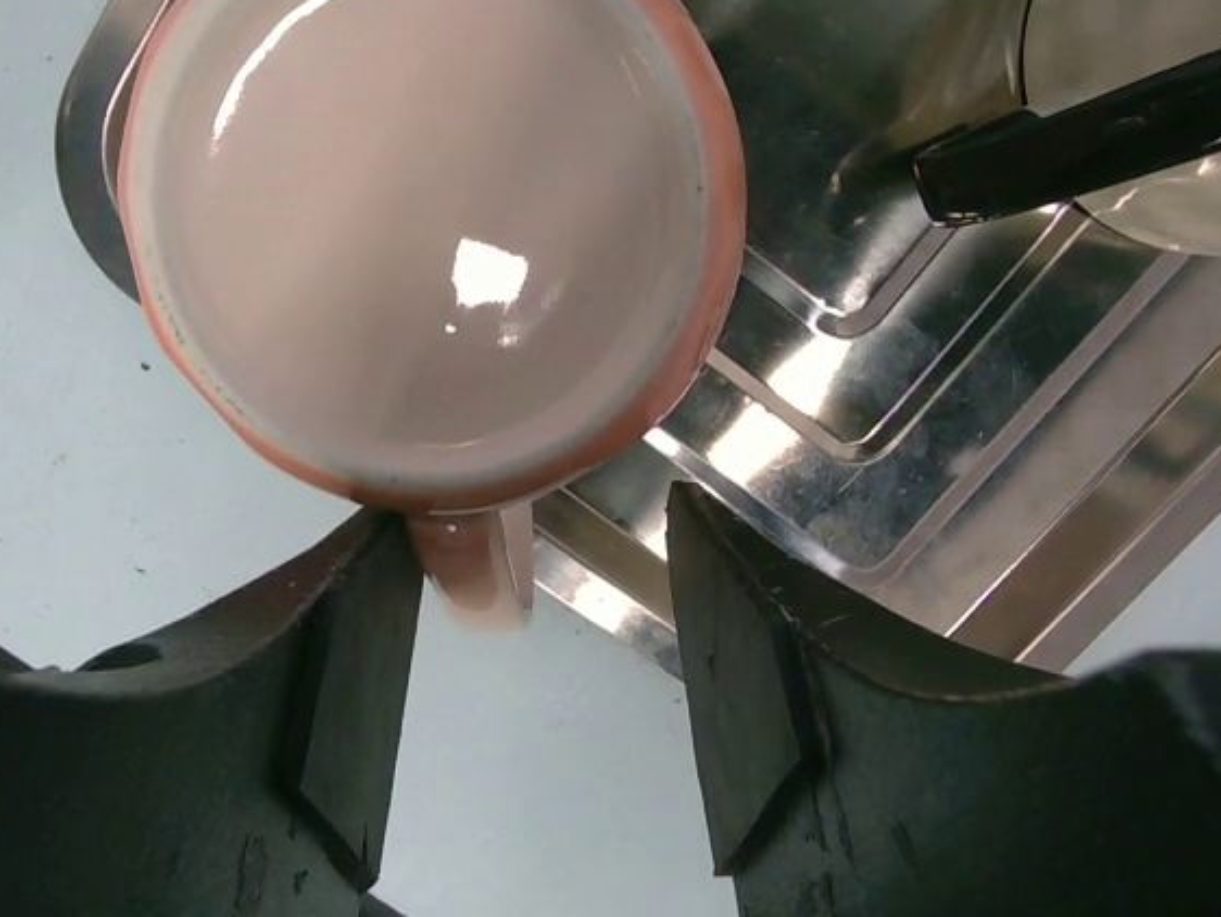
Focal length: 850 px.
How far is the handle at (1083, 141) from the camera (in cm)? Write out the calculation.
True span ~ 1.3 cm
Endpoints: (1073, 107), (1098, 191)
Apparent span = sqrt((1098 - 1073)**2 + (191 - 107)**2) = 88 px
Depth = focal length * true span / apparent span = 850 * 1.3 / 88 = 12.6 cm
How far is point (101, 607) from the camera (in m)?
0.224
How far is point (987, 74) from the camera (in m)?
0.181
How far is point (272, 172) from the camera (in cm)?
10.7
